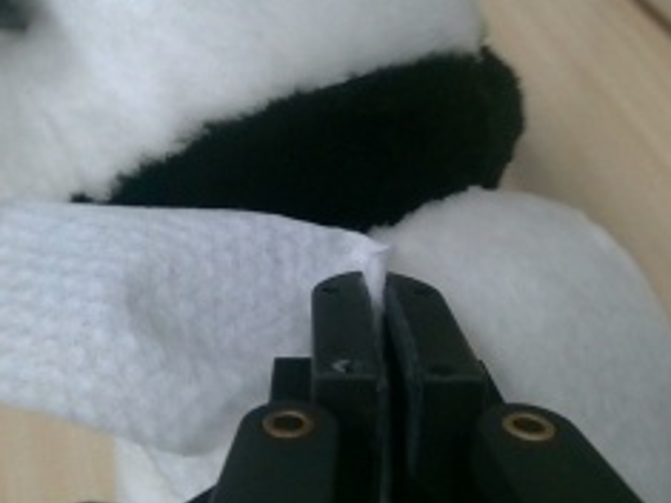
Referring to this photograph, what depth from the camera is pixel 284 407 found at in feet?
0.229

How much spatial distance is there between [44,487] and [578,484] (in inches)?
8.38

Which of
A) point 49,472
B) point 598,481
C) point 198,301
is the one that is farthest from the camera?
point 49,472

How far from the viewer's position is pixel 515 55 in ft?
0.844

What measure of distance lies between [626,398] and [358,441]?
0.139 ft

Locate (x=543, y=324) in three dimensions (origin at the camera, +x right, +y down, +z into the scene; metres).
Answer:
(0.030, 0.011, 0.091)

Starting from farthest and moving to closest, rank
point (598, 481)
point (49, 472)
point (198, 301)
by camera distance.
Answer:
point (49, 472), point (198, 301), point (598, 481)

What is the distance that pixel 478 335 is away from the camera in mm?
90

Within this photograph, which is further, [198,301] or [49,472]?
[49,472]

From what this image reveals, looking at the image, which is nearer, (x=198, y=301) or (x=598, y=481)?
(x=598, y=481)

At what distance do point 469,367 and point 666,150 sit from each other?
196mm

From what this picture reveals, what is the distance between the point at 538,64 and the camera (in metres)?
0.254

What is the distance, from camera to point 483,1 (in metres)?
0.271

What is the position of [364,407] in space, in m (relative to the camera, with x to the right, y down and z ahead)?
(0.003, 0.018, 0.071)

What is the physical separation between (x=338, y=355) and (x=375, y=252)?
0.081ft

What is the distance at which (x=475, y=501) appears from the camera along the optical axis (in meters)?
0.069

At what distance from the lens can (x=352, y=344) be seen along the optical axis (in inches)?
3.06

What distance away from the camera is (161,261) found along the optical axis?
0.093 metres

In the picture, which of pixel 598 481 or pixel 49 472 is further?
pixel 49 472

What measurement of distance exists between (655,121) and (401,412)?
20.5 cm

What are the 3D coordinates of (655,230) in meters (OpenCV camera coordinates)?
(0.110, -0.007, 0.220)

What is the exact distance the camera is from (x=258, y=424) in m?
0.067

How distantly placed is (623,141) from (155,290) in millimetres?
201
